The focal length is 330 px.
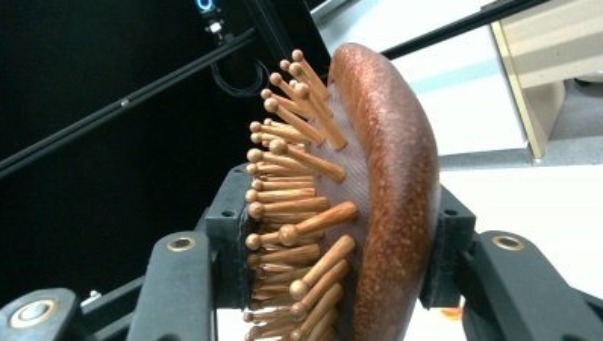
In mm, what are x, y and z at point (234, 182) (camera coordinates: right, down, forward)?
(-22, 4, 106)

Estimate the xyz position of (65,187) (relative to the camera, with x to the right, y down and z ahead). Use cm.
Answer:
(-77.4, 5.5, 106.5)

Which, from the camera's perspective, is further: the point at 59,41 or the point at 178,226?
the point at 178,226

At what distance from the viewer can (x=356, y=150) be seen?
0.086 m

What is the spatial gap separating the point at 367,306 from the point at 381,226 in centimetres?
1.8

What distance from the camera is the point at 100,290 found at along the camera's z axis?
113.1cm

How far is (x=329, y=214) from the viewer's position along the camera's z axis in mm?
83

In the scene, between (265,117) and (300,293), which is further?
(265,117)

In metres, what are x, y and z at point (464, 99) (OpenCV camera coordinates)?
(0.686, -0.300, 1.385)

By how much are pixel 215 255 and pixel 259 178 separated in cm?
3.1

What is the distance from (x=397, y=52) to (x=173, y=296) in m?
1.205

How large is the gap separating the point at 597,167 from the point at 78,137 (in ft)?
4.144

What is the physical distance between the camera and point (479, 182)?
1.508 feet

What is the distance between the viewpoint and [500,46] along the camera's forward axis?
1.203 metres

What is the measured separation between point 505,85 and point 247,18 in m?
1.103

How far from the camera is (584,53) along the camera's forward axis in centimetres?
109.2

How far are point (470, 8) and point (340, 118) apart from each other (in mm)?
1348

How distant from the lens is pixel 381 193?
6.8 centimetres

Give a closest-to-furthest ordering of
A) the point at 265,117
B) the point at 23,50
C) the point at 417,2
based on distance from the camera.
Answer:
1. the point at 23,50
2. the point at 417,2
3. the point at 265,117

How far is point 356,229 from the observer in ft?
0.269

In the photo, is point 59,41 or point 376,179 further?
point 59,41

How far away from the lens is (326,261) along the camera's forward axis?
0.267 feet

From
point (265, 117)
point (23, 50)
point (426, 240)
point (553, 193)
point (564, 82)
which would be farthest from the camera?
point (564, 82)
